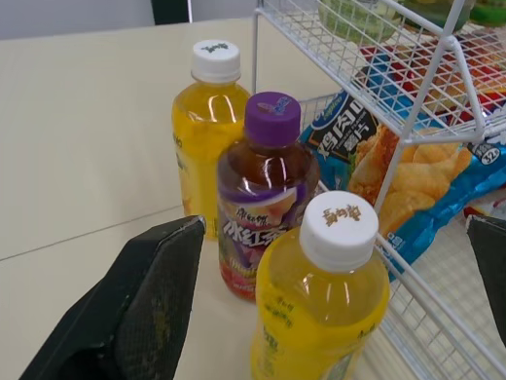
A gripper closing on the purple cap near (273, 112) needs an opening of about twenty-eight millimetres.
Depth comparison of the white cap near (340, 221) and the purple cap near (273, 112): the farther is the purple cap.
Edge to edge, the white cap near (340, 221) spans twenty-eight millimetres.
